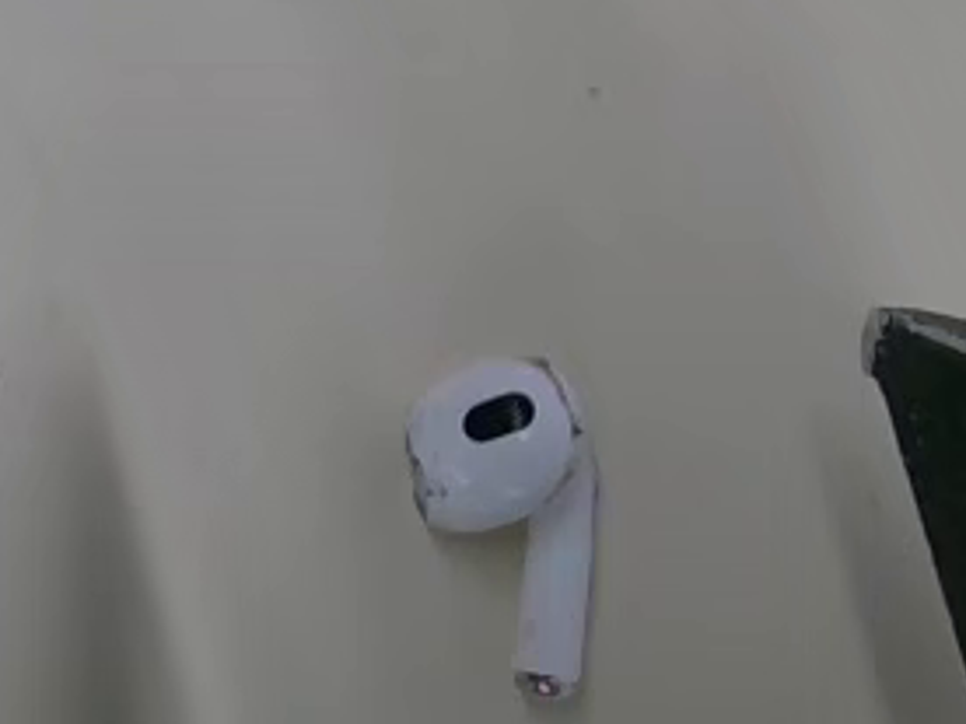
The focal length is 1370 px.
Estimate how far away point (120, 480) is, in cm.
13.0
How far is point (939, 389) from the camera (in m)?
0.092
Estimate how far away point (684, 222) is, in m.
0.136
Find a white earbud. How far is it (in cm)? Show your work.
Pixel: (498, 435)
Edges: (487, 361), (538, 696)
Span in pixels = sqrt((538 - 487)^2 + (696 - 361)^2) = 339 px
Physical span: about 3.2 cm
Depth = focal length * physical span / span in pixels = 1370 * 3.2 / 339 = 12.9 cm
